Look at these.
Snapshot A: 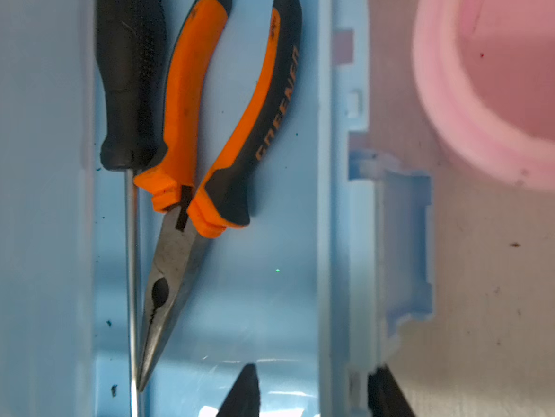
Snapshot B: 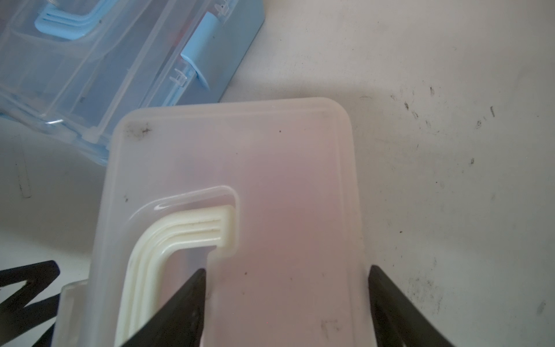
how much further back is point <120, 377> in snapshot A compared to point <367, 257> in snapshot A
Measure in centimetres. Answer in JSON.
{"estimate_cm": 9.4}

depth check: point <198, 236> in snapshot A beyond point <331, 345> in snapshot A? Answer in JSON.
{"estimate": true}

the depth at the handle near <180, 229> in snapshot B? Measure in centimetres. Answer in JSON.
{"estimate_cm": 10.5}

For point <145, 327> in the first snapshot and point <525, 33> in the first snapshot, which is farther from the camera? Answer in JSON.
{"estimate": "point <145, 327> in the first snapshot"}

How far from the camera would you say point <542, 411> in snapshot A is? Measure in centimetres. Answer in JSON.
{"estimate_cm": 10.4}

